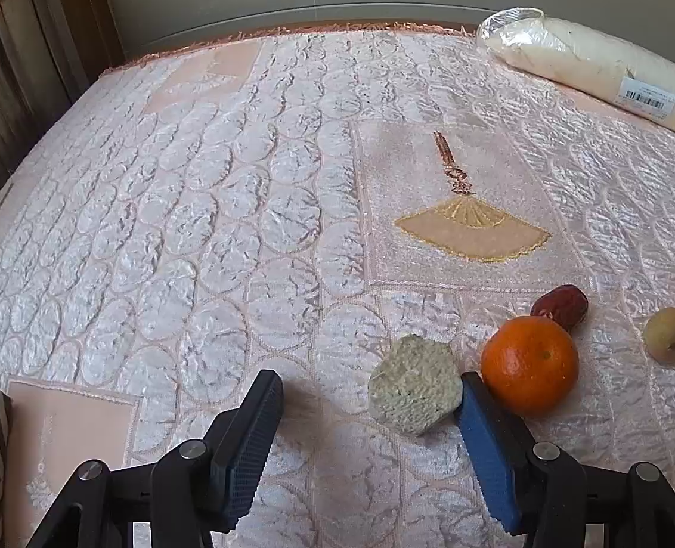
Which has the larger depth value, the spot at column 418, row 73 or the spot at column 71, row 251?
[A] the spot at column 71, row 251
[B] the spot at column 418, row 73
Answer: B
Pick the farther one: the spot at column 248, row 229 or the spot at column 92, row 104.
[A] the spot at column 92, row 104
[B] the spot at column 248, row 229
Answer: A
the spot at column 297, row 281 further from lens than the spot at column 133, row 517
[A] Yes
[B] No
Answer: A
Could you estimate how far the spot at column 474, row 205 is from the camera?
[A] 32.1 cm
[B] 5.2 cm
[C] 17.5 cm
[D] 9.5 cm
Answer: C
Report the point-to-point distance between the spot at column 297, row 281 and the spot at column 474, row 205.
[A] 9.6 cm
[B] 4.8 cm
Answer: A
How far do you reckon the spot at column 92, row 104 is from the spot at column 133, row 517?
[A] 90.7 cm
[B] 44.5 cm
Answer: B
